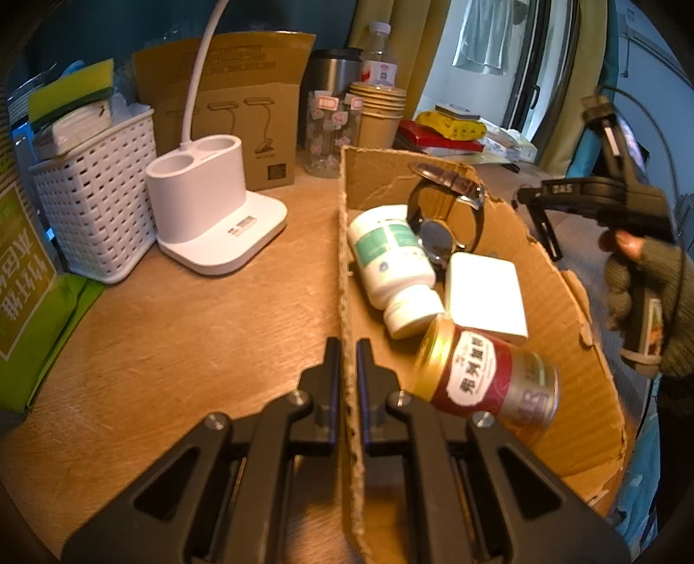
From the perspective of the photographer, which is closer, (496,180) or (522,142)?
(496,180)

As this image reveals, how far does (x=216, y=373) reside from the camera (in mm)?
131

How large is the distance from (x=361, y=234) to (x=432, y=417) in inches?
4.65

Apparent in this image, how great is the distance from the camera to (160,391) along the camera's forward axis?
0.115 meters

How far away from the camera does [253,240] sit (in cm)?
19.4

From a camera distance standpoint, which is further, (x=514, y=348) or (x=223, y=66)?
(x=223, y=66)

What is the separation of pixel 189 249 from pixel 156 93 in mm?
146

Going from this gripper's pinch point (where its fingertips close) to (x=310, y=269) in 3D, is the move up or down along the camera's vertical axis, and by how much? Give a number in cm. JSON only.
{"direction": "up", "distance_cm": 4.2}

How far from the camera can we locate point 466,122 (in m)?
0.392

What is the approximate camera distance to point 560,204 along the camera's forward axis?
0.192 meters

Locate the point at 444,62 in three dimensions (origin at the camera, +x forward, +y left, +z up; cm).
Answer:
(157.3, -84.8, 183.6)

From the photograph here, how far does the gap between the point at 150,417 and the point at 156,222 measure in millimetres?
146

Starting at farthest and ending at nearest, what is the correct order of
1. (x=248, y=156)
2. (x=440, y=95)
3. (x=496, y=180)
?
1. (x=440, y=95)
2. (x=496, y=180)
3. (x=248, y=156)

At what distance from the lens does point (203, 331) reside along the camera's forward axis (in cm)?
14.8

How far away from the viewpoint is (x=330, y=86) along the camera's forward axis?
287 mm

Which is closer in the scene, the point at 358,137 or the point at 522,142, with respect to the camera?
the point at 358,137

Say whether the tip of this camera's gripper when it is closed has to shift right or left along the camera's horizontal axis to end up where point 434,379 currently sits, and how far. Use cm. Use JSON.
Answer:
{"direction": "right", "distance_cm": 3.2}

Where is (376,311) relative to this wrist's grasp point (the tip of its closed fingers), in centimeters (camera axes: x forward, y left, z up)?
(4.1, -2.1, 1.4)

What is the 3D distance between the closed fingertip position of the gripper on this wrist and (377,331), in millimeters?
37

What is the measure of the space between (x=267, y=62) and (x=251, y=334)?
0.226m

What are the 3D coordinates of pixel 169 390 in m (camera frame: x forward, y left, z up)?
(0.117, 0.099, -0.063)

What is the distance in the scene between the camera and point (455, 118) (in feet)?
1.243

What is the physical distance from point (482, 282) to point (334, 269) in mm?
107

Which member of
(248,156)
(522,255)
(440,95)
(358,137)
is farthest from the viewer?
(440,95)

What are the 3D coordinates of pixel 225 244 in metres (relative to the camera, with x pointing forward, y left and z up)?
(0.186, 0.090, 0.027)

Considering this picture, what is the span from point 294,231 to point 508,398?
0.658ft

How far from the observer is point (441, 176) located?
0.148 metres
